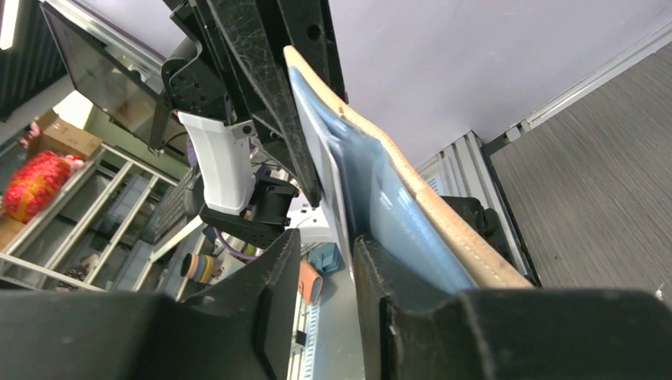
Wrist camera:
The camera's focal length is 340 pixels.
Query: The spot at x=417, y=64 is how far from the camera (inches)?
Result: Roughly 24.2 in.
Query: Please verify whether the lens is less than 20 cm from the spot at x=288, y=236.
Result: yes
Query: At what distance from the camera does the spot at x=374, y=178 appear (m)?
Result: It's roughly 0.112 m from the lens.
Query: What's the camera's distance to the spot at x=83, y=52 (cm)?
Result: About 51.4 cm.
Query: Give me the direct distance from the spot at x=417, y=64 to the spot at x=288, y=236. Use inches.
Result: Estimated: 22.5 in.
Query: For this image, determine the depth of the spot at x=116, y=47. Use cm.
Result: 60.2 cm from the camera.
